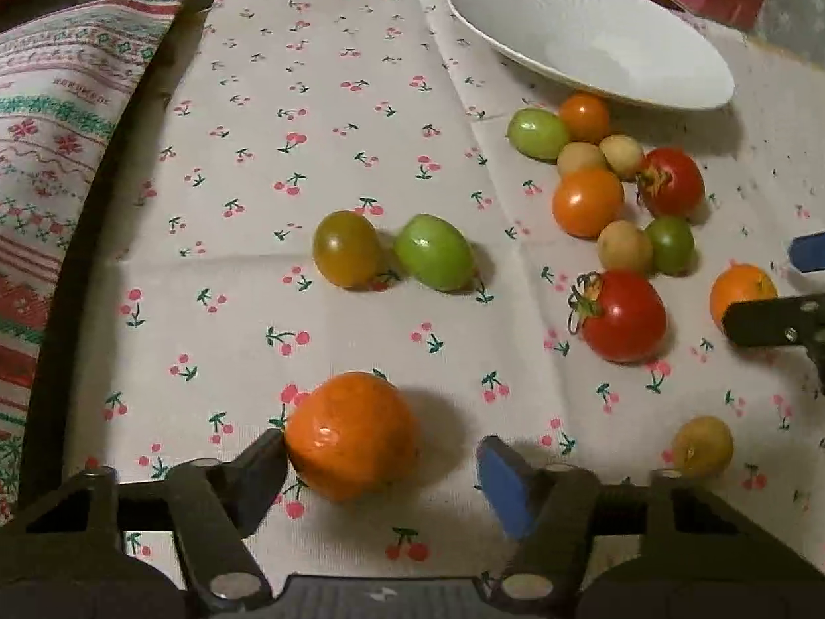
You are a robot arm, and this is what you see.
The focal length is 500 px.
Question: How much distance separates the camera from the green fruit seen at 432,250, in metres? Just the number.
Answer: 0.194

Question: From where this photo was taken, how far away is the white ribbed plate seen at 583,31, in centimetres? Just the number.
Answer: 33.8

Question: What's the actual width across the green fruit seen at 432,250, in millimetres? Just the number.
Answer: 34

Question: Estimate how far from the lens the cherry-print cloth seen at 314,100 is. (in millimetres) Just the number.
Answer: 292

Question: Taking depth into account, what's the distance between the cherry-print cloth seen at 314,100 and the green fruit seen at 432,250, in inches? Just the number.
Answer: 6.4

